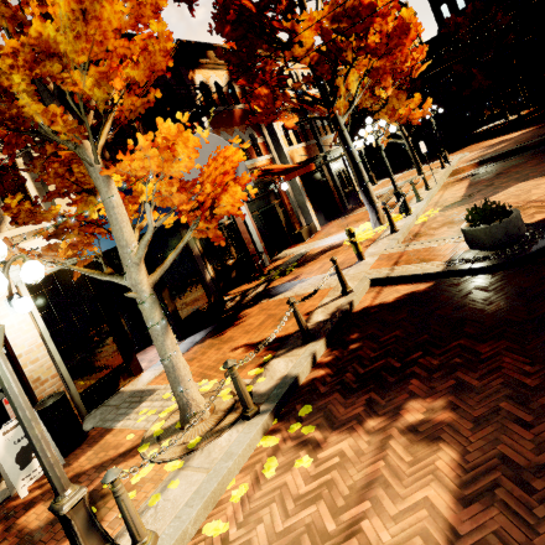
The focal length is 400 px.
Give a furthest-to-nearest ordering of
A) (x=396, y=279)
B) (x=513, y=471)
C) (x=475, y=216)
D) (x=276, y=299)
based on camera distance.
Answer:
(x=276, y=299), (x=396, y=279), (x=475, y=216), (x=513, y=471)

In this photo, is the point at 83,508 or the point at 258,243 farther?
the point at 258,243

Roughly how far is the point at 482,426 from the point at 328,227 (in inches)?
599

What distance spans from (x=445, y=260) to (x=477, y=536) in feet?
19.6

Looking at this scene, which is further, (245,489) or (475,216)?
(475,216)

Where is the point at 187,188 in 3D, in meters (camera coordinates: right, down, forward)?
(-1.16, -1.15, 5.21)

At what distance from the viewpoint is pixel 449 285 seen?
751cm

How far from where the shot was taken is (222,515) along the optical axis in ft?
14.4

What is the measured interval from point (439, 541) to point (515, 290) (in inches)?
171

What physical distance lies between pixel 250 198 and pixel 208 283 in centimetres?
532

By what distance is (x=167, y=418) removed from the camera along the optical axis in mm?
6658

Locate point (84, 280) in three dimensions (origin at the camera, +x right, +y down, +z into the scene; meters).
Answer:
(-4.27, 0.15, 8.78)

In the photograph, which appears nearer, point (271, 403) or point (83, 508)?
point (83, 508)

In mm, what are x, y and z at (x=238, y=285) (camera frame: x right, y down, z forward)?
(-1293, 404, 14608)

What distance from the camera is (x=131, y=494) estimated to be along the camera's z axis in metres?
5.07

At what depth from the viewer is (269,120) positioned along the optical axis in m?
13.9

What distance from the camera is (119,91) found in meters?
6.81

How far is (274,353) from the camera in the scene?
24.5 feet

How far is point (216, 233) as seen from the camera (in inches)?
215

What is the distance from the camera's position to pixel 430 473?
3.87m

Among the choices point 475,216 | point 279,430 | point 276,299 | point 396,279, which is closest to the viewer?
point 279,430

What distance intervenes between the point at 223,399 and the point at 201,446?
107 cm

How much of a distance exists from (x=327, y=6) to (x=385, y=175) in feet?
81.5
